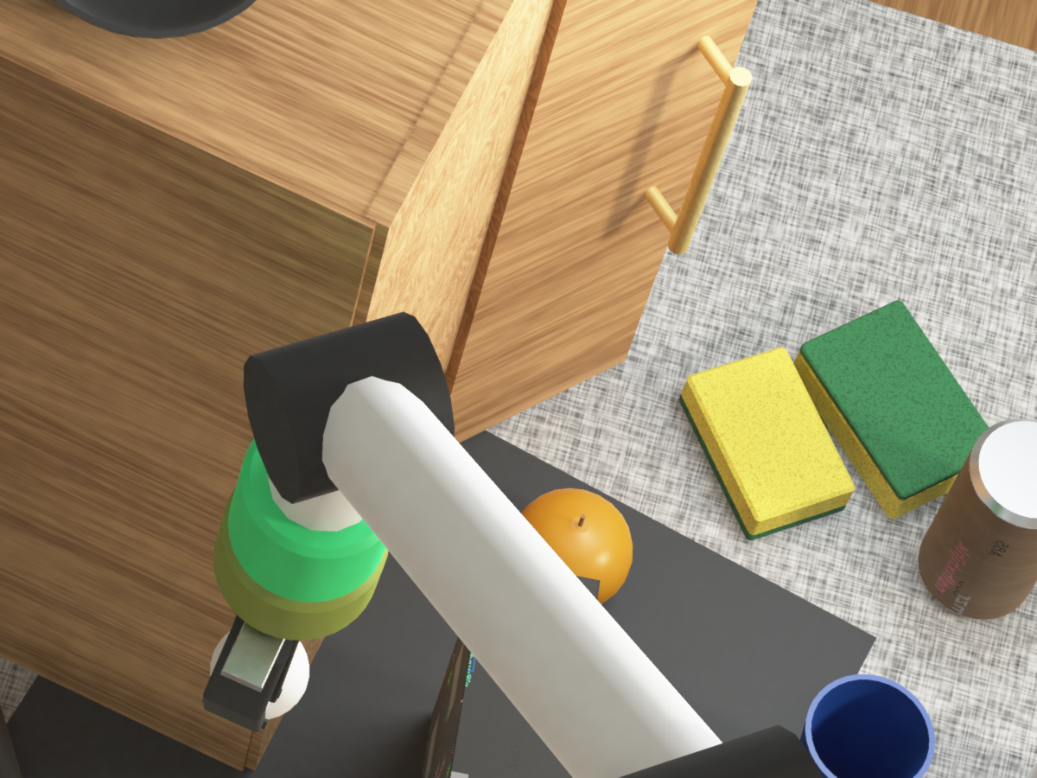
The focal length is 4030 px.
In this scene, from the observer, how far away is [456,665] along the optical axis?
2034 mm

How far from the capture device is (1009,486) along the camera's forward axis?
83.99 inches

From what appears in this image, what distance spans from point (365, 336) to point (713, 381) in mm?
789

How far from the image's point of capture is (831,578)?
2.23 m

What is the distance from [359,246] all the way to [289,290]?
62 millimetres

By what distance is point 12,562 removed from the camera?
2030 mm

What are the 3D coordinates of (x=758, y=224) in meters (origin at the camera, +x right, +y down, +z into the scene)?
(0.139, -0.095, 2.333)

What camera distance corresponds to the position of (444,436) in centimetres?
143.2

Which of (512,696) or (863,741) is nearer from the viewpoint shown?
(512,696)

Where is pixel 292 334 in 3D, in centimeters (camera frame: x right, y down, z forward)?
(-9.7, -2.4, 172.8)

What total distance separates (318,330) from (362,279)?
0.05 m

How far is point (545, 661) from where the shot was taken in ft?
4.30

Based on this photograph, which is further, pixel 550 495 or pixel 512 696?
pixel 550 495

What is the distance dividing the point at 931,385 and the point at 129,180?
70.8cm

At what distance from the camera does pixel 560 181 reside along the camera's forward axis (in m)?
2.00

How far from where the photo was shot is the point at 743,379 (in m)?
2.25
